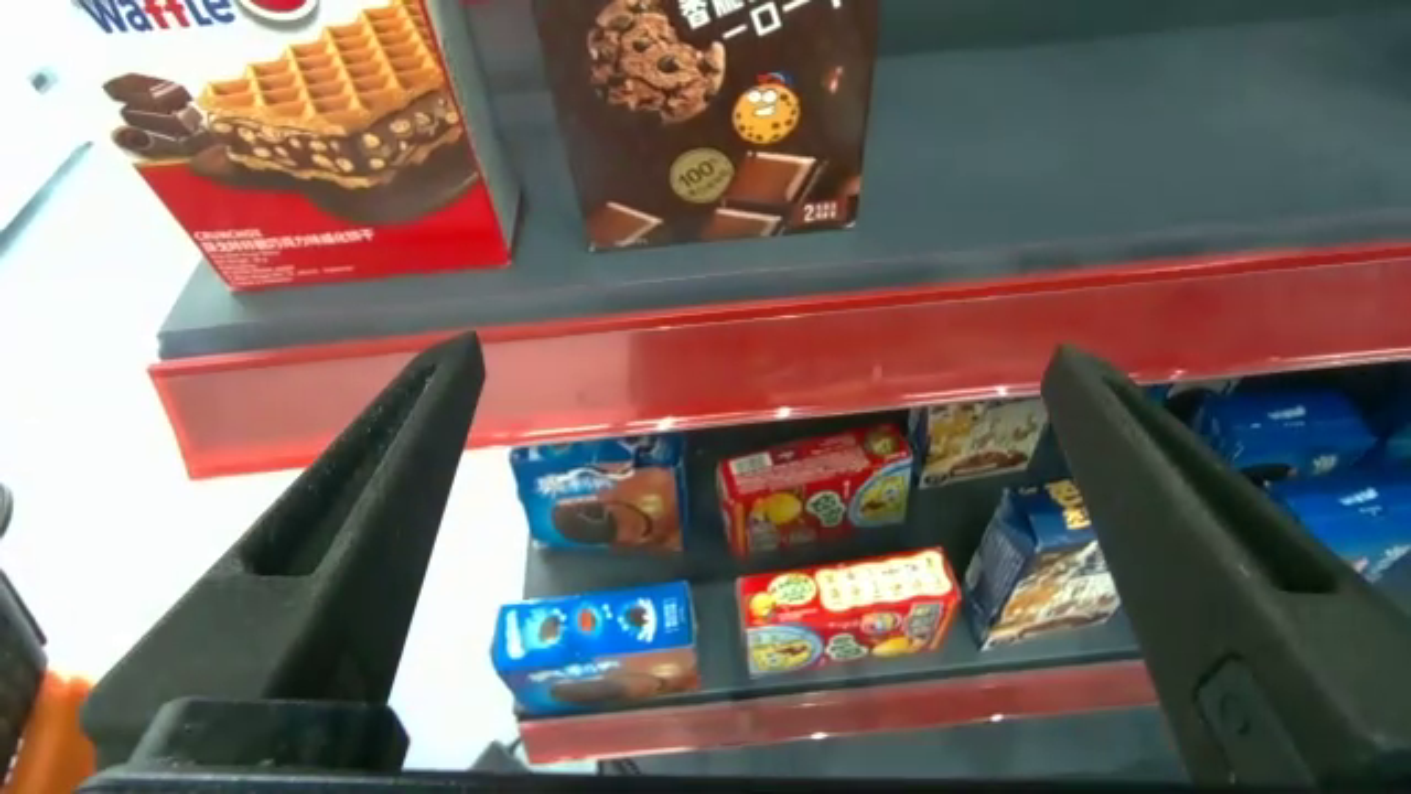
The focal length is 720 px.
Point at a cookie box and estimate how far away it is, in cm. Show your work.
Pixel: (704, 111)
Edges: (561, 125), (867, 125)
Size in the image = 867 - 561 = 306 px
True size: about 9.0 cm
Distance = focal length * true size / size in the image = 720 * 9.0 / 306 = 21.2 cm
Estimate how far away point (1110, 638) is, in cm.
54.7
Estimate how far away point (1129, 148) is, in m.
0.27
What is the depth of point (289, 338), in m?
0.23
